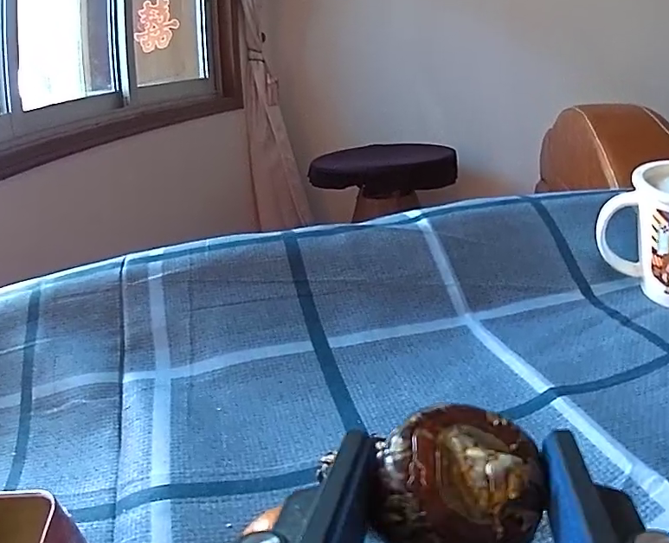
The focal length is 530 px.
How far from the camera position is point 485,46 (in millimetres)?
2187

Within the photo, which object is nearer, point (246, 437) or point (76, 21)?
point (246, 437)

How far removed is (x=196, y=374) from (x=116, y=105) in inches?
64.58

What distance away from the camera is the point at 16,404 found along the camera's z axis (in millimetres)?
303

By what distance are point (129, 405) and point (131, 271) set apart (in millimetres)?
116

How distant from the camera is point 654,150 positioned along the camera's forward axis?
113.0 cm

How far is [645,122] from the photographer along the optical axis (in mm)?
1221

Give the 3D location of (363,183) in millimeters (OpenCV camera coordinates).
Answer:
(104, -338, 2031)

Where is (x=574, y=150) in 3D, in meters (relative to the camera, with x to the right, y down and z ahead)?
(0.686, -0.370, 1.411)

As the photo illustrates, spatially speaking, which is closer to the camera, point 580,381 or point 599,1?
point 580,381

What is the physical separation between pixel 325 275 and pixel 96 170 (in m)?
1.388

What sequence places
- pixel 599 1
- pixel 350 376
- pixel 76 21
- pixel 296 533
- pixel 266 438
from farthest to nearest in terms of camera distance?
pixel 599 1, pixel 76 21, pixel 350 376, pixel 266 438, pixel 296 533

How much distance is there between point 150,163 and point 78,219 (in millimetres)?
404

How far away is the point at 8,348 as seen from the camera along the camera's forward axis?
0.333m

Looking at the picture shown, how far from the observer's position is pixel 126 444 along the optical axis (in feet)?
0.886

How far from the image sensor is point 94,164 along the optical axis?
1499 mm

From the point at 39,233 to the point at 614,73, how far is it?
2314 mm

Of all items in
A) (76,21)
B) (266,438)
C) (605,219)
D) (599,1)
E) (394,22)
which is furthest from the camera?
(394,22)

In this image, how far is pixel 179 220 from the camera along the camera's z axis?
6.379ft

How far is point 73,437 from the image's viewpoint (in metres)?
0.280

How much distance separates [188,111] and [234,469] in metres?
1.916

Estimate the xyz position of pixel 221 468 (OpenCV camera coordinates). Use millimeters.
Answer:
(-60, 95, 248)

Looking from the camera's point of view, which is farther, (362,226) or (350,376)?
(362,226)
